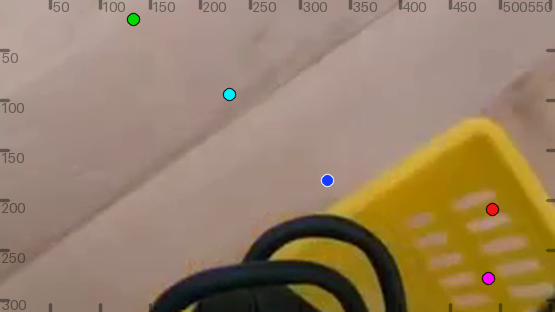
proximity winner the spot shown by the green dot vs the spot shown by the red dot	The spot shown by the red dot.
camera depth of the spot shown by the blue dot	223 millimetres.
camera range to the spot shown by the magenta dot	194 millimetres.
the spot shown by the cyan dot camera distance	220 millimetres.
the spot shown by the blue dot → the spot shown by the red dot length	58 millimetres.
